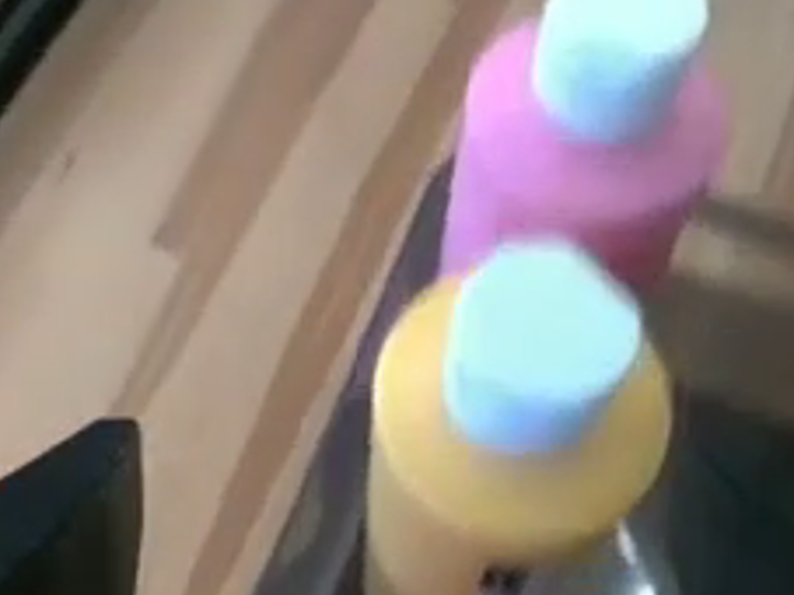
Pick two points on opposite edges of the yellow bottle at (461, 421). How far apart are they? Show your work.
Real size ≈ 4.7 cm
Edges: (382, 358), (605, 538)
Apparent size = √((605 − 382)² + (538 − 358)²) = 287 px
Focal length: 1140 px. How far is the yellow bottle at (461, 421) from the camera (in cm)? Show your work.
Depth = focal length × real size / apparent size = 1140 × 4.7 / 287 = 18.7 cm
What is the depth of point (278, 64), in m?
0.400
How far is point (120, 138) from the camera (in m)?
0.387
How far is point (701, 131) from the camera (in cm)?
21.2
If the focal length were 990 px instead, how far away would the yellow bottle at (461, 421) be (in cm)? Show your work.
Depth = focal length × real size / apparent size = 990 × 4.7 / 287 = 16.2 cm
